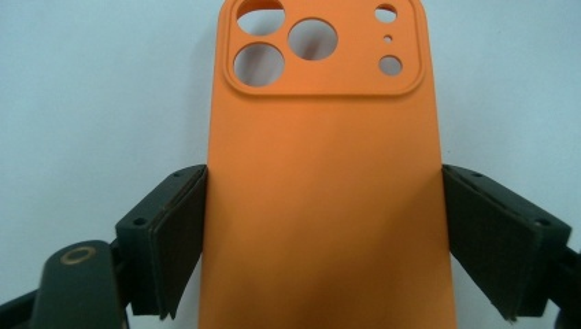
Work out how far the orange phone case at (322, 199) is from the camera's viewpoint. Roughly 0.083 meters.
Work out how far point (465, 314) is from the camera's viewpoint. Roughly 0.106 meters.
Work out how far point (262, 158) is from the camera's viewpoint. Roughly 0.087 meters.
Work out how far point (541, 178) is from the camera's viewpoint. Roughly 0.116 meters.
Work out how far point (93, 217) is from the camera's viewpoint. Roughly 0.116 meters.
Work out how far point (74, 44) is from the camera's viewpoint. Roughly 0.133 meters.
